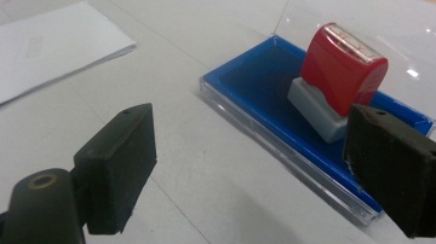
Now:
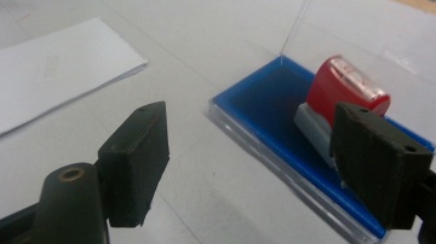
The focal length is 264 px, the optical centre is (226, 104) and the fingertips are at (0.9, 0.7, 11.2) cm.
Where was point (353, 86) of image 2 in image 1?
[348, 51]
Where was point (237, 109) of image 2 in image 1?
[229, 87]
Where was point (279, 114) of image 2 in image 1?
[272, 90]
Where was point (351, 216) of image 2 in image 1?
[350, 191]
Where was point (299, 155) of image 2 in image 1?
[294, 130]
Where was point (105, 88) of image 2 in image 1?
[92, 69]
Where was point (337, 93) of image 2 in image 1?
[332, 62]
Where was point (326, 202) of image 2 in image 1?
[323, 179]
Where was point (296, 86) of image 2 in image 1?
[289, 64]
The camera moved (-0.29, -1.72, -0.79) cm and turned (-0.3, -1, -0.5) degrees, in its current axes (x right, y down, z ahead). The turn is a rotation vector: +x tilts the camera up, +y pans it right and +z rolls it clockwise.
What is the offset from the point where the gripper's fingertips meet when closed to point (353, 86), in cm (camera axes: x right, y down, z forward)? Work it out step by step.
In image 1: (348, 51)
Lens distortion: small
Without the rotation = (348, 51) rotated by (0.3, 1, 0.5) degrees = (354, 50)
Parallax in y = 50 - 86 = -36 px
Pixels from centre = 50 - 104 = -54 px
Depth = (focal length · move down - pixels from centre · move ahead) / parallax = (264 · (-1.72) - (-54) · (-0.79)) / (-36) = (-454.08 - 42.66) / (-36) = -496.74 / (-36) = 13.8 cm
Right of the camera = (x - centre x) · depth / focal length = (353 - 226) · 13.8 / 264 = 6.6 cm
Down from the camera = (y - centre y) · depth / focal length = (86 - 104) · 13.8 / 264 = -0.9 cm
Offset = (right, down, depth) - fingertips = (6.6, -0.9, 13.8) - (0.9, 0.7, 11.2) = (5.7, -1.6, 2.6) cm
Between the fingers? no
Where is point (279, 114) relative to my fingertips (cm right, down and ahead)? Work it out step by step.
In image 1: (272, 90)
Lens distortion: small
Without the rotation = (272, 90) rotated by (0.3, 1, 0.5) degrees = (277, 89)
Parallax in y = 89 - 114 = -25 px
Pixels from centre = 89 - 104 = -15 px
Depth = (focal length · move down - pixels from centre · move ahead) / parallax = (264 · (-1.72) - (-15) · (-0.79)) / (-25) = (-454.08 - 11.85) / (-25) = -465.93 / (-25) = 18.6 cm
Right of the camera = (x - centre x) · depth / focal length = (279 - 226) · 18.6 / 264 = 3.7 cm
Down from the camera = (y - centre y) · depth / focal length = (114 - 104) · 18.6 / 264 = 0.7 cm
Offset = (right, down, depth) - fingertips = (3.7, 0.7, 18.6) - (0.9, 0.7, 11.2) = (2.8, 0.0, 7.4) cm
Between the fingers? no
